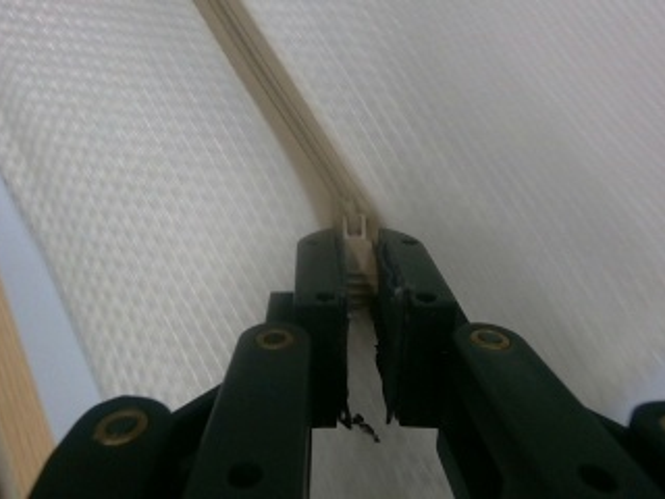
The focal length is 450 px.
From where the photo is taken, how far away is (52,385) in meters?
0.103

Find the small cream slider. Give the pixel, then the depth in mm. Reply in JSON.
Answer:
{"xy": [354, 231], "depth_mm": 110}

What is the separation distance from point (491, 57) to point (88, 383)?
6.01 inches

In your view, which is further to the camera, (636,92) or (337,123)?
(636,92)

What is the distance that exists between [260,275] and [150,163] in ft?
0.148

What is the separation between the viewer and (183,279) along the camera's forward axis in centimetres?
11.0

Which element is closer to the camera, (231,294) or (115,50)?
(231,294)

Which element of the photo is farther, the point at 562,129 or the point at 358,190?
the point at 562,129

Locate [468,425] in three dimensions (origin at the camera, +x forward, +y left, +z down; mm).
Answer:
(67, -20, 26)

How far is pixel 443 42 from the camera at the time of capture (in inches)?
5.89

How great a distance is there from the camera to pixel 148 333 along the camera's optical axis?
0.105 m

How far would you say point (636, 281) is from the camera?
0.399 feet

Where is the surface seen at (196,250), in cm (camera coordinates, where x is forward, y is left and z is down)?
(11.3, 3.5, 0.0)

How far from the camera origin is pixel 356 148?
0.127m

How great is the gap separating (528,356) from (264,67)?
10.9 cm

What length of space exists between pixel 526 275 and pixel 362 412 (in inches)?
2.31

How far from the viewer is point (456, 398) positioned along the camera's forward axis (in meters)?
0.071

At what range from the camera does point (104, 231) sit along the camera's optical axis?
4.46 inches
